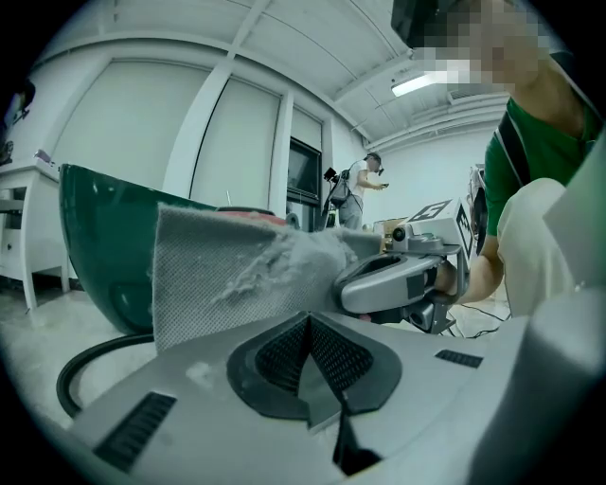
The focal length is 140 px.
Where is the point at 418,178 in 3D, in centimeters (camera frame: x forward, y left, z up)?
(214.0, -211.5, 119.1)

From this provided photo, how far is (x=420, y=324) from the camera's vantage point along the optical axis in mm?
123

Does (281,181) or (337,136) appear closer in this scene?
(281,181)

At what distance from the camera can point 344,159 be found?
2.12 metres

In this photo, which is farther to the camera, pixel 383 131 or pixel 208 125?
pixel 383 131

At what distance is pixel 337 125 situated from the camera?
6.830 ft

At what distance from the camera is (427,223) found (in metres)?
0.13

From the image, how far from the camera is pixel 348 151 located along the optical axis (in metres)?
2.24

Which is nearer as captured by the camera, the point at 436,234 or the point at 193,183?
the point at 436,234

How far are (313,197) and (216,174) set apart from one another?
4.359ft

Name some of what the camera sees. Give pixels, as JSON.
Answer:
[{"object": "green tub", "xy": [105, 237]}, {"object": "bag", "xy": [237, 270]}]

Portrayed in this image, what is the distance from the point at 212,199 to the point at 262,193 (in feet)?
1.73

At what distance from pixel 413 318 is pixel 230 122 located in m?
2.02

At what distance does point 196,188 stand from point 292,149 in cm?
138.6

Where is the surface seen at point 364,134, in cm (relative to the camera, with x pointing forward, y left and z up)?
(237.7, -119.9, 219.3)

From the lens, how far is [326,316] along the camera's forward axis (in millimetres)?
96

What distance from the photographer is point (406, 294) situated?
0.326 ft

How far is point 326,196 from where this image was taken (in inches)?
81.20
